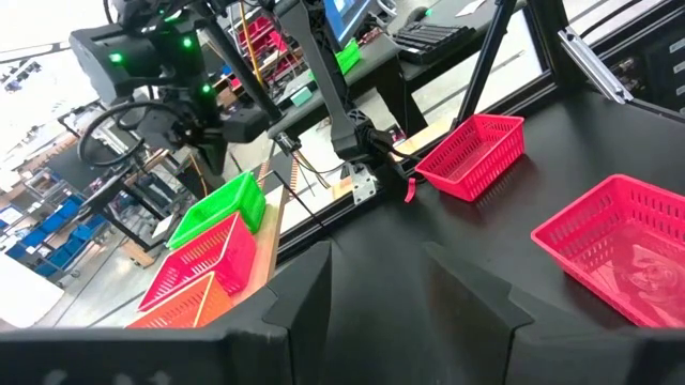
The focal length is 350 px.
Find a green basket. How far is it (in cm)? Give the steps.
Position in the image: (239, 197)
Endpoints: (172, 248), (262, 194)
Size in pixels = √((262 − 172)² + (248 − 194)²) = 105 px
Physical size ≈ 16.3 cm
Depth = focal length × physical size ÷ size in pixels = 350 × 16.3 ÷ 105 = 54.3 cm
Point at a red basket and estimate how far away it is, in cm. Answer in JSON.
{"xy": [488, 134], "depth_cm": 59.8}
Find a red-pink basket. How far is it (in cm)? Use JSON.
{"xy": [206, 257], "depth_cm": 53.2}
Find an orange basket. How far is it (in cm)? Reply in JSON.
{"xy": [203, 306], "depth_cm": 35.9}
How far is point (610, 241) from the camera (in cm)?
37.0
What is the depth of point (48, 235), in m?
4.446
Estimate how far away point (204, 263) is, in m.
0.535
